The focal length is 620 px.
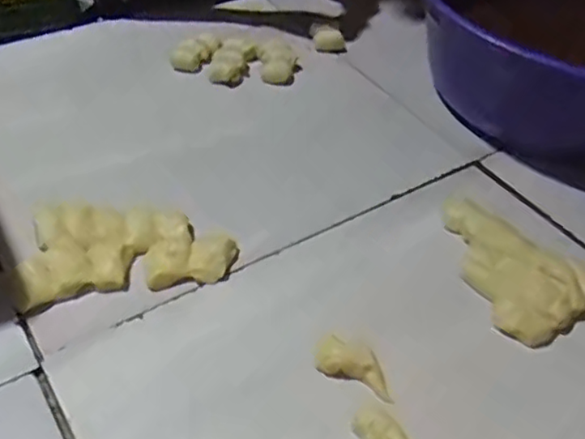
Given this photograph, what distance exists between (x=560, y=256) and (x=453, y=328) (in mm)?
122

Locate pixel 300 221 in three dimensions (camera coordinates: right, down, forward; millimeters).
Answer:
(9, 2, 720)

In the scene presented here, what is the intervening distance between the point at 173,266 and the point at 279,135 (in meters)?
0.28

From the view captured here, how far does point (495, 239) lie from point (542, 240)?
51 mm

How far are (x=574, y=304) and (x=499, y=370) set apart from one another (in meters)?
0.10

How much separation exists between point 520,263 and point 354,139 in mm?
269

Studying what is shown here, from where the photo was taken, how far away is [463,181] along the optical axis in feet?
2.19

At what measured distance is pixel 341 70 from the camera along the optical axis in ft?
2.60

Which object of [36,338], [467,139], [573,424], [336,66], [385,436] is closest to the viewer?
[385,436]

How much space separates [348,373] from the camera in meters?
0.49

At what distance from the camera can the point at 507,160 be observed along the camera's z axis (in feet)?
2.29

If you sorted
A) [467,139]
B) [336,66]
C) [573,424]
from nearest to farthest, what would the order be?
[573,424] → [467,139] → [336,66]

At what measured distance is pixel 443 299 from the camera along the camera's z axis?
0.61m

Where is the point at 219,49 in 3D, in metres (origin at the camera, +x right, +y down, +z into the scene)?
(-0.095, -0.223, 0.817)

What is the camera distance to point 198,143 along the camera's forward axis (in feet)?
2.49

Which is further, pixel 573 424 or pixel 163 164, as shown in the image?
pixel 163 164

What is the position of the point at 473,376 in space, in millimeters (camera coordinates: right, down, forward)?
(178, 154, 613)

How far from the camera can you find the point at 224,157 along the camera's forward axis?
0.76 metres

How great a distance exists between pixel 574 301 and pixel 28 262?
1.578 feet

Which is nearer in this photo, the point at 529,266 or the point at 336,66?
the point at 529,266

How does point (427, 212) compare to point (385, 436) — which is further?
point (427, 212)

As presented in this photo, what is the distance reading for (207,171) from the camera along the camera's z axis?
2.444 feet

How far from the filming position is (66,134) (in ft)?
2.37
